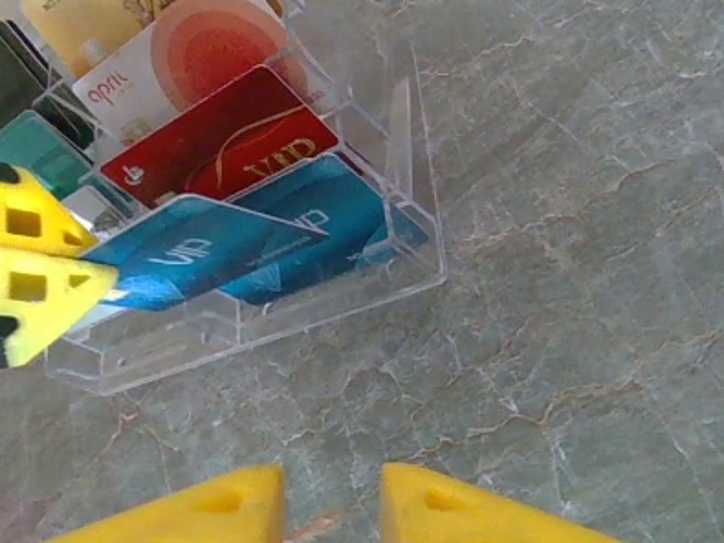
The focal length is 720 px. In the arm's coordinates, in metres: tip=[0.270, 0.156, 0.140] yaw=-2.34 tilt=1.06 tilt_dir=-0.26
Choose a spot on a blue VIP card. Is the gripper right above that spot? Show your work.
Blue VIP card: at (187, 248)
Where the gripper would land: (659, 516)
Error right in the image ≈ -0.103 m
Error up in the image ≈ 0.077 m
Image right, in the arm's axes = (cos(yaw), sin(yaw)) = (cos(-2.34), sin(-2.34)) = (-0.696, -0.718)
Image up, in the arm's axes = (-sin(yaw), cos(yaw)) = (0.718, -0.696)
Move = error right * image right + error up * image up = -0.103 * (-0.696, -0.718) + 0.077 * (0.718, -0.696) = (0.127, 0.020) m
New position = tip + move = (0.270, 0.156) + (0.127, 0.020) = (0.397, 0.176) m
Length of the move = sqrt(0.127^2 + 0.020^2) = 0.129 m
Lined up (within 0.02 m)? 0.129 >= 0.02, so no
